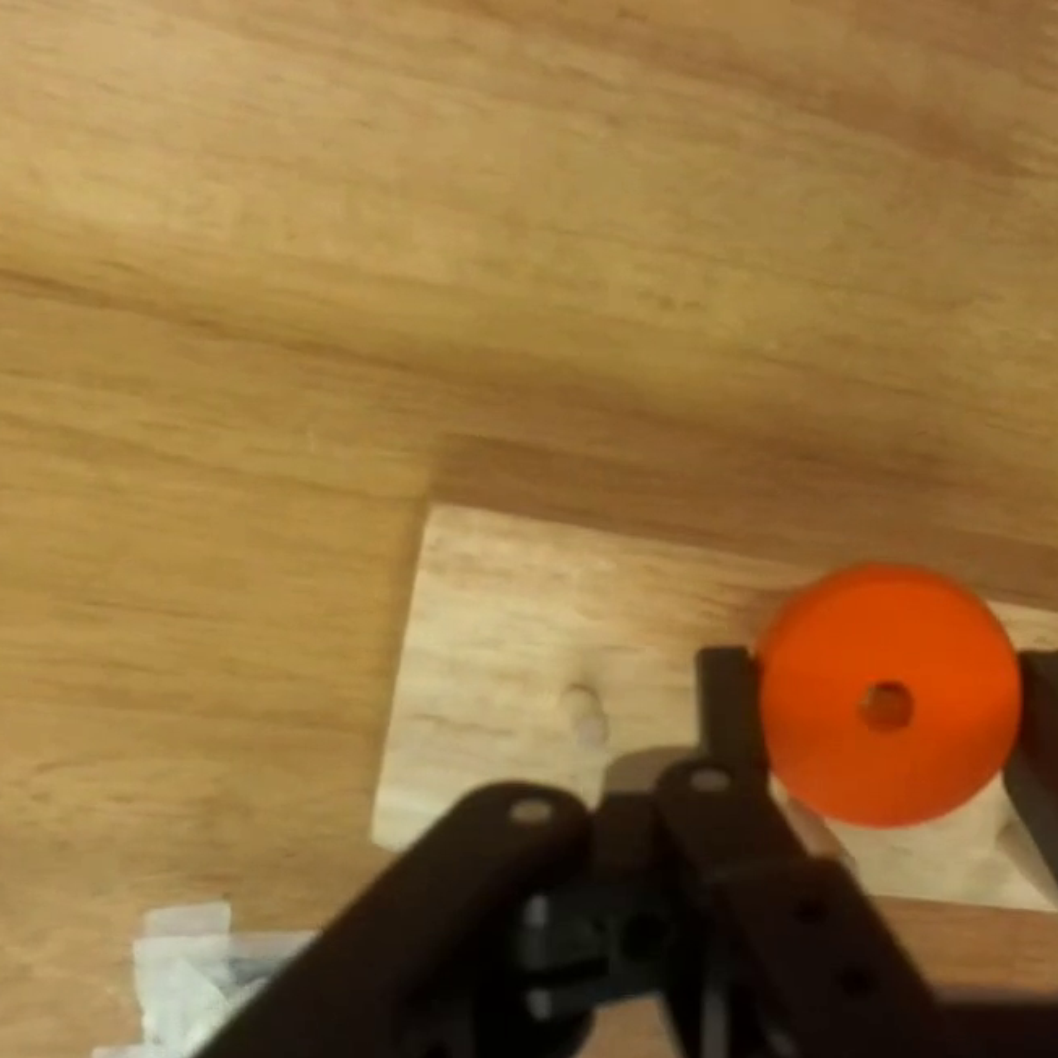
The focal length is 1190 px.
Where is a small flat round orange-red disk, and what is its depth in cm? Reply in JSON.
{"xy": [872, 649], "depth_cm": 15.8}
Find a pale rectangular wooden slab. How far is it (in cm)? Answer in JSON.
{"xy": [498, 633], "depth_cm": 17.2}
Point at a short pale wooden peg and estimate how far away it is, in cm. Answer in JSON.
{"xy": [588, 716], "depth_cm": 17.6}
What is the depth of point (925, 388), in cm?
18.9
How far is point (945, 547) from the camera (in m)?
0.20
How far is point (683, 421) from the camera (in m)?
0.18
